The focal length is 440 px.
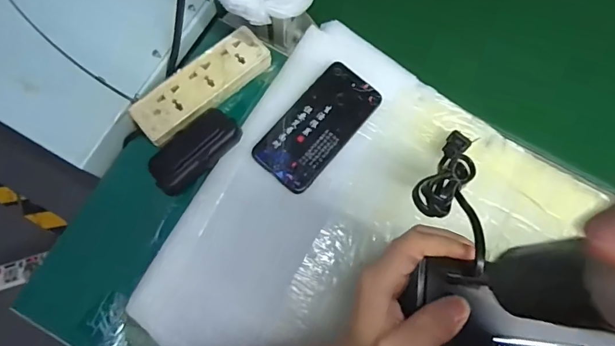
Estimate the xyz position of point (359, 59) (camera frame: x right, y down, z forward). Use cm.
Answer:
(6.4, -13.9, 53.1)

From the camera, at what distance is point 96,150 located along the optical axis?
1.578 ft

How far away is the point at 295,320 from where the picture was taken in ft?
1.55

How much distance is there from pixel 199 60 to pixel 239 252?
22.4 cm

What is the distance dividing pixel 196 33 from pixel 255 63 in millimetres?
96

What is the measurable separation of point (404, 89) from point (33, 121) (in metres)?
0.54

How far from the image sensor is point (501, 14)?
733mm

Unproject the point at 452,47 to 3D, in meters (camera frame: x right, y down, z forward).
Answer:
(0.256, -0.223, 0.768)

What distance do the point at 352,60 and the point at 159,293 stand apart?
342 millimetres

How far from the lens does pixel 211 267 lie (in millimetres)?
476

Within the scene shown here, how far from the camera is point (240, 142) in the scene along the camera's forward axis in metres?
0.50

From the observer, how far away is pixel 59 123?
68.6 cm

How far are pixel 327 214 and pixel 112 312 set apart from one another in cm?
25.1

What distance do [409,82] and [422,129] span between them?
6.3 centimetres

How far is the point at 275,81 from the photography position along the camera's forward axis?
522 millimetres

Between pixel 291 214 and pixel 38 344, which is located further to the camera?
pixel 38 344

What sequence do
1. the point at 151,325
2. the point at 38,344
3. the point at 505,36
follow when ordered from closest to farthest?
the point at 151,325 < the point at 505,36 < the point at 38,344

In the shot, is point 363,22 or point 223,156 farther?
point 363,22

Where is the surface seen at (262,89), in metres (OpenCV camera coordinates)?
(-0.054, -0.102, 0.527)

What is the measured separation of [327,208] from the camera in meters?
0.49

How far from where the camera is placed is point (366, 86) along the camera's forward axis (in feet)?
1.69

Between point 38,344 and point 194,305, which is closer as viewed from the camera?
point 194,305

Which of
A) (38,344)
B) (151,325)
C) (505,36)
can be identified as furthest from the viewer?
(38,344)
